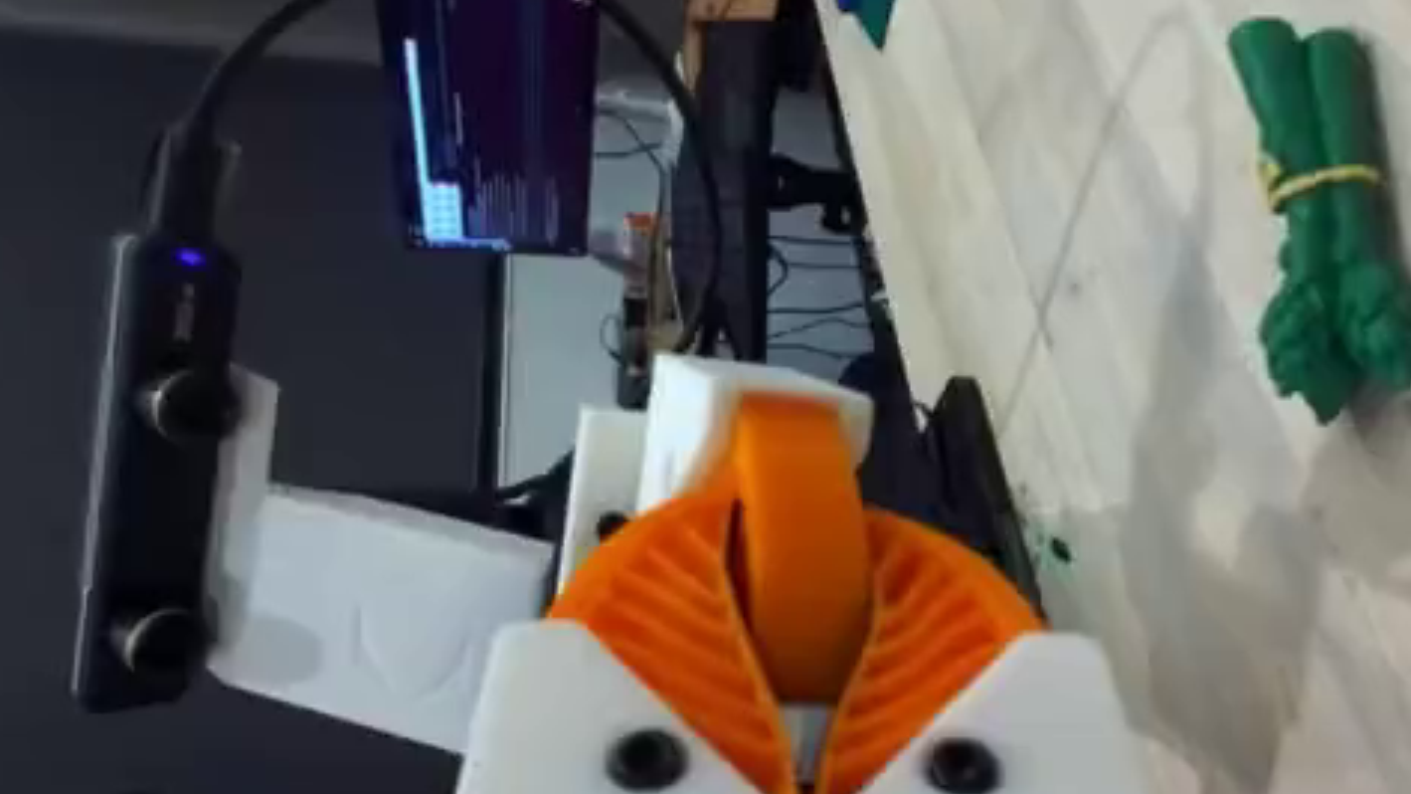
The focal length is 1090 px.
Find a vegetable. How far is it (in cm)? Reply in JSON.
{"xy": [1314, 219], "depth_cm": 26.3}
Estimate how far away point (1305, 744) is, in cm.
28.8
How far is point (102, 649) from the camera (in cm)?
28.2
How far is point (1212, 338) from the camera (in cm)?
33.1
